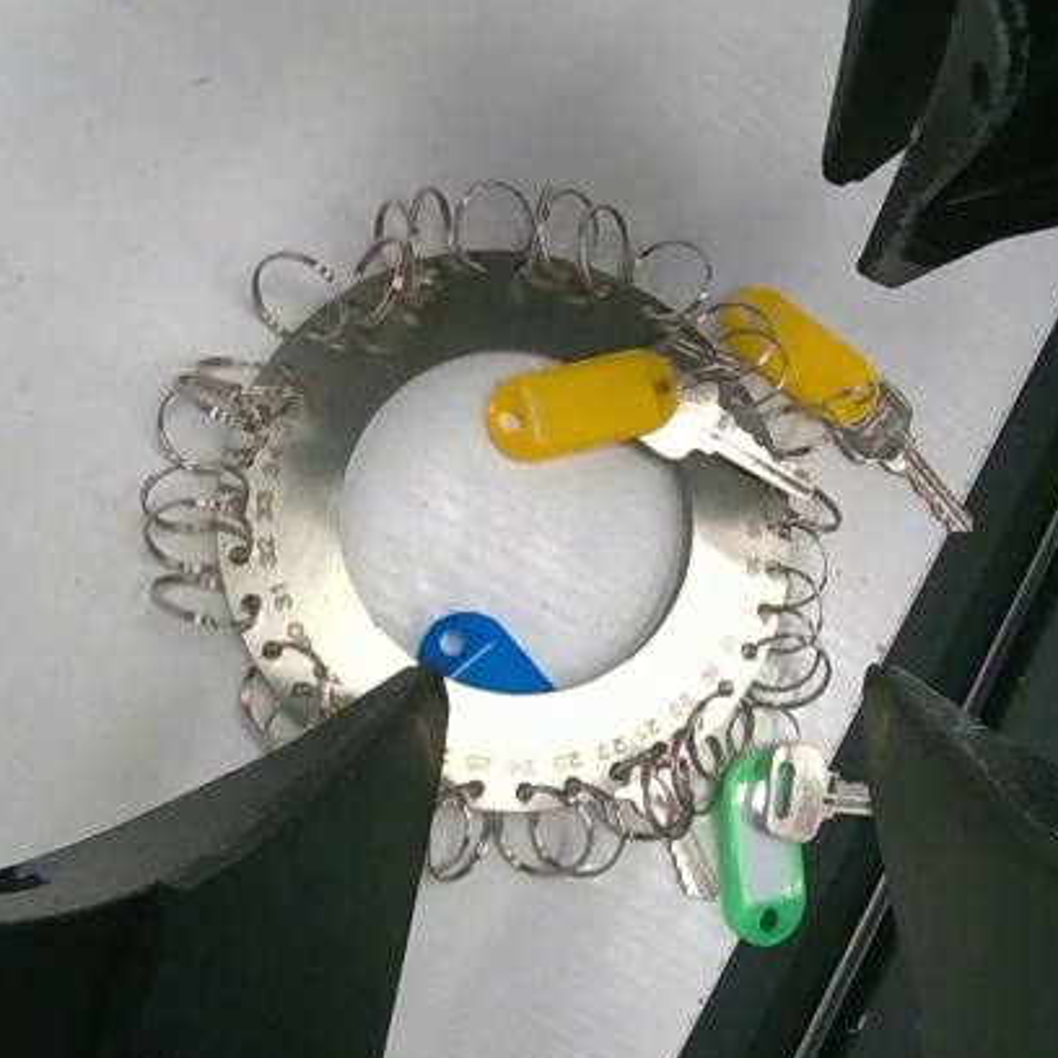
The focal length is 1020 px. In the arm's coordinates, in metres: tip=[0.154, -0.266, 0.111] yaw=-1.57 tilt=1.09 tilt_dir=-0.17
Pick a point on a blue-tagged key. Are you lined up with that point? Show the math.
Blue-tagged key: at (468, 644)
Going straight down, the gripper lands at: (530, 710)
Error right in the picture: about -0.015 m
Error up in the picture: about 0.016 m
Picture right, in the arm's axes = (cos(yaw), sin(yaw)) = (cos(-1.57), sin(-1.57)) = (0.001, -1.000)
Picture up, in the arm's axes = (-sin(yaw), cos(yaw)) = (1.000, 0.001)
Move = error right * picture right + error up * picture up = -0.015 * (0.001, -1.000) + 0.016 * (1.000, 0.001) = (0.016, 0.015) m
Target = tip + move = (0.154, -0.266) + (0.016, 0.015) = (0.170, -0.251) m
Distance to move = sqrt(0.016^2 + 0.015^2) = 0.022 m
Lined up (within 0.02 m)? 0.022 >= 0.02, so no
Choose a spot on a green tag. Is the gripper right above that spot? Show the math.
Green tag: at (763, 869)
Going straight down, the gripper lands at: (530, 710)
Error right in the picture: about 0.059 m
Error up in the picture: about -0.039 m
Picture right, in the arm's axes = (cos(yaw), sin(yaw)) = (cos(-1.57), sin(-1.57)) = (0.001, -1.000)
Picture up, in the arm's axes = (-sin(yaw), cos(yaw)) = (1.000, 0.001)
Move = error right * picture right + error up * picture up = 0.059 * (0.001, -1.000) + (-0.039) * (1.000, 0.001) = (-0.039, -0.059) m
Target = tip + move = (0.154, -0.266) + (-0.039, -0.059) = (0.115, -0.325) m
Distance to move = sqrt((-0.039)^2 + (-0.059)^2) = 0.071 m
Lined up (within 0.02 m)? 0.071 >= 0.02, so no
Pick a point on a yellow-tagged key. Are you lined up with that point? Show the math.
Yellow-tagged key: at (613, 398)
Going straight down, the gripper lands at: (530, 710)
Error right in the picture: about 0.018 m
Error up in the picture: about 0.077 m
Picture right, in the arm's axes = (cos(yaw), sin(yaw)) = (cos(-1.57), sin(-1.57)) = (0.001, -1.000)
Picture up, in the arm's axes = (-sin(yaw), cos(yaw)) = (1.000, 0.001)
Move = error right * picture right + error up * picture up = 0.018 * (0.001, -1.000) + 0.077 * (1.000, 0.001) = (0.077, -0.018) m
Target = tip + move = (0.154, -0.266) + (0.077, -0.018) = (0.231, -0.284) m
Distance to move = sqrt(0.077^2 + (-0.018)^2) = 0.079 m
Lined up (within 0.02 m)? 0.079 >= 0.02, so no
